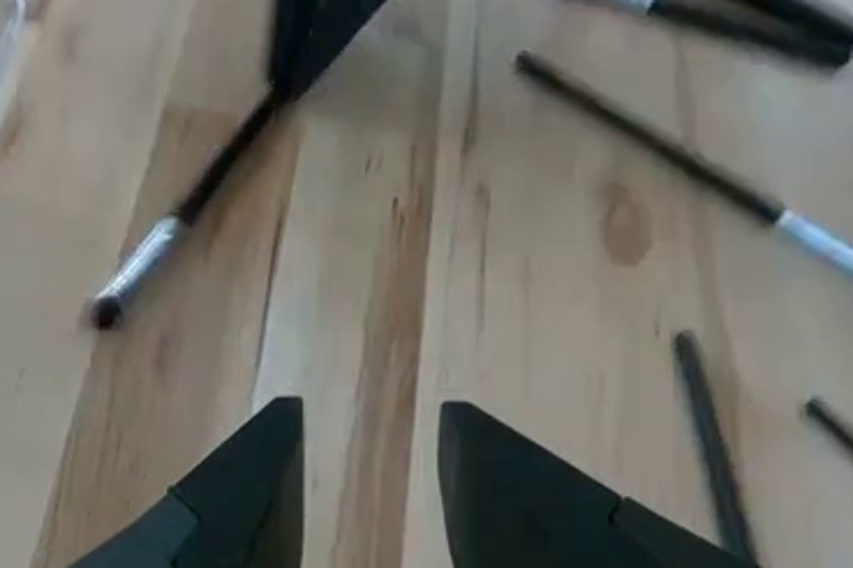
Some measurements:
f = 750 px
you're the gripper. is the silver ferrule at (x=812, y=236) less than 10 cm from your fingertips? Nope
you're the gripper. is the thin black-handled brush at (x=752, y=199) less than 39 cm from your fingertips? Yep
